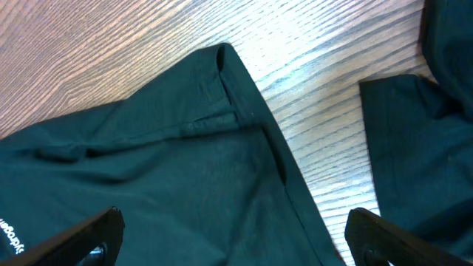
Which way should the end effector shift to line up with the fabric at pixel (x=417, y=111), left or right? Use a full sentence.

Relative to my fingers, the fabric at pixel (x=417, y=111) is on my right.

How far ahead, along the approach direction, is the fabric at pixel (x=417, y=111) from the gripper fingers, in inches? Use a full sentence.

The forward distance from the fingertips along the tool axis to the fabric at pixel (x=417, y=111) is 4.2 inches.

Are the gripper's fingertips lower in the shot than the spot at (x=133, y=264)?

No.

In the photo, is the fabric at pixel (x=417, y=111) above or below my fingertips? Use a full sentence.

The fabric at pixel (x=417, y=111) appears above the fingertips in the photo.

